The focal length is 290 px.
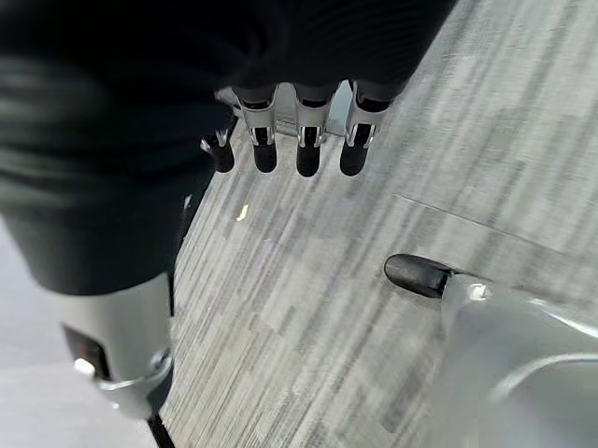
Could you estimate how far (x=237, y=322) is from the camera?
87.9cm

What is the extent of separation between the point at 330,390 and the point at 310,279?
254mm

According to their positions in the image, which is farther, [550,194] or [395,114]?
[395,114]

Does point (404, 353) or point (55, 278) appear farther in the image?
point (404, 353)

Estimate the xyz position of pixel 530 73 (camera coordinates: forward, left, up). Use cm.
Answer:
(53.9, -45.2, 30.5)

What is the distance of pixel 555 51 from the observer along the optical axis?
1.706 ft

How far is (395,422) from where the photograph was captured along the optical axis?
57.4cm

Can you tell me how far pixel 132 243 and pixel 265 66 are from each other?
57 mm

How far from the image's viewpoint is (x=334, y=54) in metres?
0.078

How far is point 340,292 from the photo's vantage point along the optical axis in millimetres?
685

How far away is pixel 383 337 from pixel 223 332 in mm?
501

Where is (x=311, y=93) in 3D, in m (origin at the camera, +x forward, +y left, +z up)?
(0.124, -0.011, 0.061)

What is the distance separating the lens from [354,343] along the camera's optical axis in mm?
646

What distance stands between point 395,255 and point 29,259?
62.7 cm

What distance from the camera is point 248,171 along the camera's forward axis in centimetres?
96.4

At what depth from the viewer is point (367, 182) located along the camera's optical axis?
0.692 metres

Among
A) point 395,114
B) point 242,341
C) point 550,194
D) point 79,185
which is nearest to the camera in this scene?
point 79,185

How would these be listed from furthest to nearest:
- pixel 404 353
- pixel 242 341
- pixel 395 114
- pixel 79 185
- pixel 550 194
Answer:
pixel 242 341
pixel 395 114
pixel 404 353
pixel 550 194
pixel 79 185

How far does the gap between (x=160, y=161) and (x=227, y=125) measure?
2.7cm

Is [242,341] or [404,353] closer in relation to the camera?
[404,353]

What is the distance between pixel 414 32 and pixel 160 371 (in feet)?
0.389

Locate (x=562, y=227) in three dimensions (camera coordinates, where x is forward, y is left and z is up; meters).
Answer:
(0.475, -0.450, 0.017)

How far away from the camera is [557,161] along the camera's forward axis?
494 millimetres
